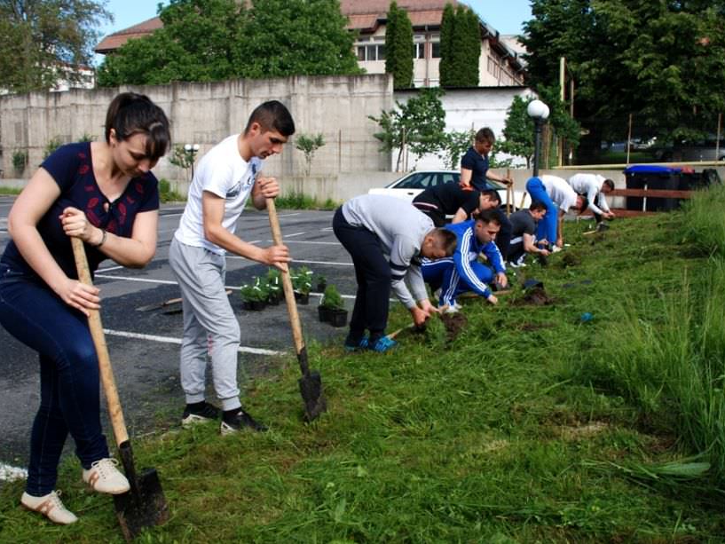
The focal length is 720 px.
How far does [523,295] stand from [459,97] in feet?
74.5

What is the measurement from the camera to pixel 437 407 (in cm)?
400

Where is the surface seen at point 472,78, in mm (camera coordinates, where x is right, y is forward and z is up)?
(6434, 41954, 11317)

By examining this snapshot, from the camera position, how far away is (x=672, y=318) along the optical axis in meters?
4.07

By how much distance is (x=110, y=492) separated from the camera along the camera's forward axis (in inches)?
109

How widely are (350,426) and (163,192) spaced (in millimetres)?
26562

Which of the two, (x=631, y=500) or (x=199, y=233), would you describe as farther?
(x=199, y=233)

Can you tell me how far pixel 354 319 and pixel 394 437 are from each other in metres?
2.00

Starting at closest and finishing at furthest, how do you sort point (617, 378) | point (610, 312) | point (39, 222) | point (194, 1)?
point (39, 222) → point (617, 378) → point (610, 312) → point (194, 1)

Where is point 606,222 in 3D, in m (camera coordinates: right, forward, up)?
(4.91, 14.46, 1.00)

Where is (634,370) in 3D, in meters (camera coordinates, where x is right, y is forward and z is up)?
(1.45, 3.82, -0.52)

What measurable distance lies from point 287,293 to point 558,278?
4.98m

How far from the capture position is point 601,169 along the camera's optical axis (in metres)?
23.8

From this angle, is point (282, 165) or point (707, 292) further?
point (282, 165)

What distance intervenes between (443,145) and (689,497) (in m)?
23.8

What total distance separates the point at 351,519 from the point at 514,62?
5915 centimetres

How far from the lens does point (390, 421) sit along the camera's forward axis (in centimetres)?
386

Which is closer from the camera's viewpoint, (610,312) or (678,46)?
(610,312)

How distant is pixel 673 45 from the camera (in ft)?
104

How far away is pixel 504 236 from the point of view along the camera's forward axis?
27.6 feet

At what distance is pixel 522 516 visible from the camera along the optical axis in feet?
9.11

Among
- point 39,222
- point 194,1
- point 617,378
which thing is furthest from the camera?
point 194,1

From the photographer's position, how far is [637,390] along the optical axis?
3.74 m
